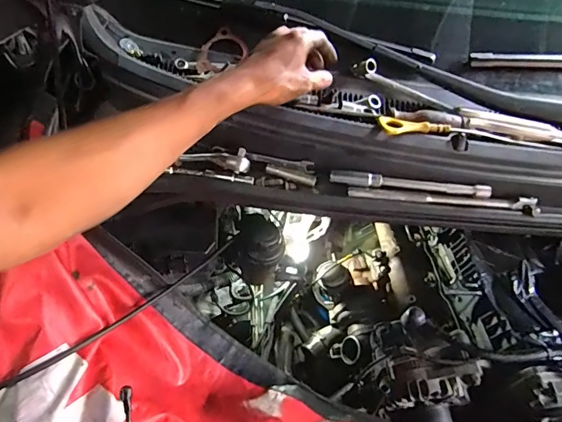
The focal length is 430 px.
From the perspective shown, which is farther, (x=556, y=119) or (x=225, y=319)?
(x=225, y=319)

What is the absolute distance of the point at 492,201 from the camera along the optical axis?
55.2 cm

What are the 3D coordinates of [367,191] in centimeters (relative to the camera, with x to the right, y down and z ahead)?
(10.9, -2.5, 54.8)

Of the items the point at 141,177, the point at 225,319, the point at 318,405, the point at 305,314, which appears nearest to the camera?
the point at 141,177

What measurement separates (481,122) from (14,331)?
0.640 metres

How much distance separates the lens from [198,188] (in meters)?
0.550

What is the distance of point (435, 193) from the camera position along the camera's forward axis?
54.9 centimetres

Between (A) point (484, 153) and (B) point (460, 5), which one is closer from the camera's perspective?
(A) point (484, 153)

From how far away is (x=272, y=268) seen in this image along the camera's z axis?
0.806 m

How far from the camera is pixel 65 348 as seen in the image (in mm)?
525

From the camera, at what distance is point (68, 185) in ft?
1.155

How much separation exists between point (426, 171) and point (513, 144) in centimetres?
12.0

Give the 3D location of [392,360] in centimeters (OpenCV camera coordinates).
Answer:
(17.9, 24.0, 71.0)

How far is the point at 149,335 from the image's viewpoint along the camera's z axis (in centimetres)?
61.7

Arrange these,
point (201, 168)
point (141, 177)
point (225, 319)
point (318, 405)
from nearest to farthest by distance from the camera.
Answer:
point (141, 177) → point (201, 168) → point (318, 405) → point (225, 319)

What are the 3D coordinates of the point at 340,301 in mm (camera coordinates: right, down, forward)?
(132, 203, 980)

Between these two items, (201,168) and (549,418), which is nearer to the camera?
(201,168)

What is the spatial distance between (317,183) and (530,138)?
11.00 inches

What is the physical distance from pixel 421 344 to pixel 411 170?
32.7 cm

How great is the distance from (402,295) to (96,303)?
608 mm

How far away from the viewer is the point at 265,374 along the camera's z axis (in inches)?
25.97

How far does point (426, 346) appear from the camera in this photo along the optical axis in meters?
0.712

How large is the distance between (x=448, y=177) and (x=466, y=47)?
0.754 ft
